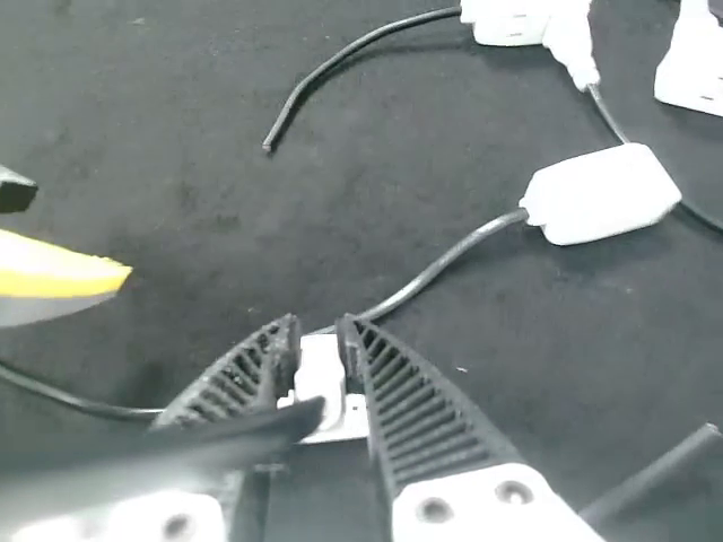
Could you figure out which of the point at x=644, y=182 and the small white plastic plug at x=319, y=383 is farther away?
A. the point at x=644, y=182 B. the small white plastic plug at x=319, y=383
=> A
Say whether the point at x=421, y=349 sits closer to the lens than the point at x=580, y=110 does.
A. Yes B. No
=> A
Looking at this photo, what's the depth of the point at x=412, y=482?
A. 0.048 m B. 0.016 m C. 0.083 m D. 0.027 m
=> C
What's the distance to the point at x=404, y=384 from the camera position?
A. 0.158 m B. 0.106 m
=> B
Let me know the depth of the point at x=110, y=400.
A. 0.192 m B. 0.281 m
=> A
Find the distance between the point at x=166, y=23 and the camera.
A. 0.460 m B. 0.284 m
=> B
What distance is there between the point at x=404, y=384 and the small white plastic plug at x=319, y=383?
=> 0.023 m.
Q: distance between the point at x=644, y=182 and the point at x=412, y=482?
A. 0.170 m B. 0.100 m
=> A
